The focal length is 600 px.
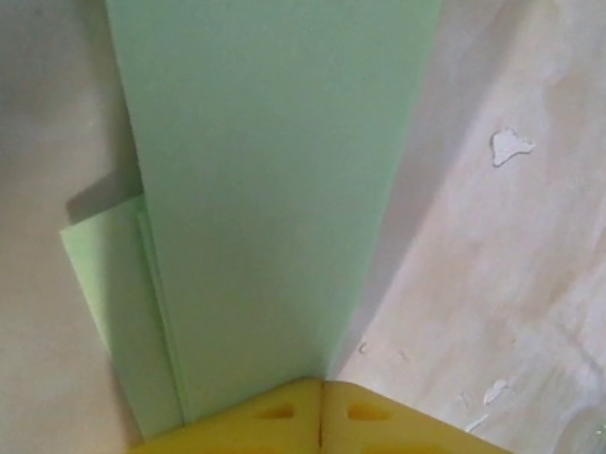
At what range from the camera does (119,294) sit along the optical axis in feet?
0.208

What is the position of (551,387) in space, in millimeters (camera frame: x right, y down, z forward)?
(77, 50, 187)

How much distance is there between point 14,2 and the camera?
1.79 inches

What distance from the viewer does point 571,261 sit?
0.508 feet

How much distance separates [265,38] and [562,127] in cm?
8.2

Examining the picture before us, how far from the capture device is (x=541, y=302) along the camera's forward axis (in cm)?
15.0

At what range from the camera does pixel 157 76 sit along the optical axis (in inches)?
2.17

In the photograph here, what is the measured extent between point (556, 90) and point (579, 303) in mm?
84

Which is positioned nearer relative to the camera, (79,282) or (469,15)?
(79,282)

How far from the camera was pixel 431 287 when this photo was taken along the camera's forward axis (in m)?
0.109

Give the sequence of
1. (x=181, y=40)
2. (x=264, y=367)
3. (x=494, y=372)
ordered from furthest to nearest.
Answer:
(x=494, y=372) → (x=264, y=367) → (x=181, y=40)

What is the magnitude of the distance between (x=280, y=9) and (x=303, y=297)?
39 millimetres

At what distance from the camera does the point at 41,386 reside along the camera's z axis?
6.2 cm

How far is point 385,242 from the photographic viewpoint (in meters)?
0.093

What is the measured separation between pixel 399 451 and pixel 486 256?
0.182 feet

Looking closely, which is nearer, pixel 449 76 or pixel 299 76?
pixel 299 76

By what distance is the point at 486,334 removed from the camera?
0.135 m

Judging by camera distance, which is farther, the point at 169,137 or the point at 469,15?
the point at 469,15

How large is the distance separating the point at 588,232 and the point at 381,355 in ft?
0.265

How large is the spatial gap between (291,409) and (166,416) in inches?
0.67

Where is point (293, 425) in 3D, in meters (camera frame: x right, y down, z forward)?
(-0.001, 0.025, 0.078)

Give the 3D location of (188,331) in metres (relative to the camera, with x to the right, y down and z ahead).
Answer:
(-0.013, 0.012, 0.071)

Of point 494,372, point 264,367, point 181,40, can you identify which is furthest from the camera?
point 494,372
